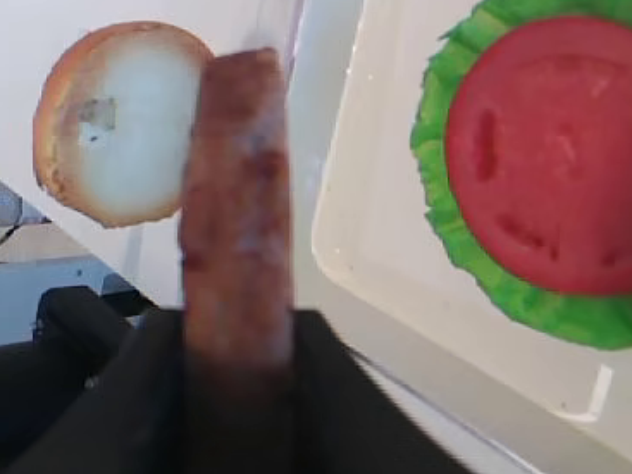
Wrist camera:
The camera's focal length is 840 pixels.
> Compare the depth of the surface at [181, 462] and the surface at [514, 128]. Which is farther?
surface at [514, 128]
> Please tell me the depth of the surface at [166, 71] as seen from the camera. (in cm) Just the number.
36.7
> Could you estimate how far the surface at [588, 216] is from the camera, in cm? Just the number.
25.6
> In terms of distance from the camera, does the surface at [190, 228] exceed the surface at [445, 455]? Answer yes or no.
yes
